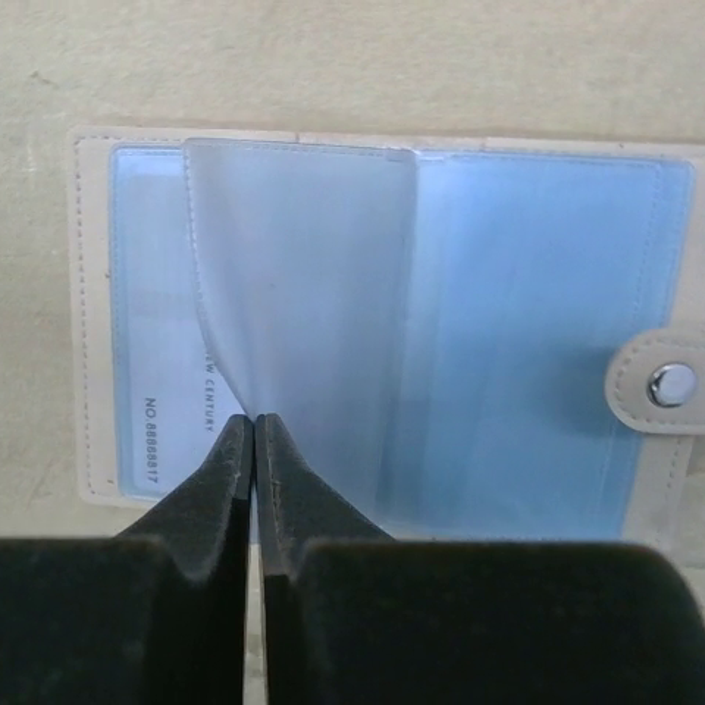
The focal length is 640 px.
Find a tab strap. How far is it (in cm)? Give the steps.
Position in the image: (685, 385)
Opposite edges: (688, 331), (688, 434)
Size in the image = 434 - 331 = 103 px
Real size ≈ 2.6 cm
Depth = focal length × real size / size in the image = 640 × 2.6 / 103 = 16.2 cm
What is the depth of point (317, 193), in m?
0.155
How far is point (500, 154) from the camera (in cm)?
14.9
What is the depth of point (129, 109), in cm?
16.1
